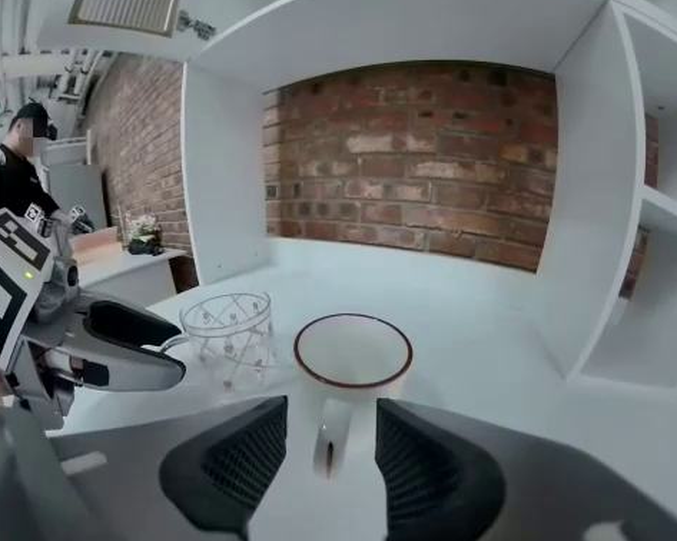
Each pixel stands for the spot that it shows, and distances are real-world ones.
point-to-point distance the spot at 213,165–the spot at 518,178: 0.689 m
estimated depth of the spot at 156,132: 0.887 m
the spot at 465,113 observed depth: 0.402 m
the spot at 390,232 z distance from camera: 0.555 m
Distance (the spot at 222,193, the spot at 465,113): 0.594 m
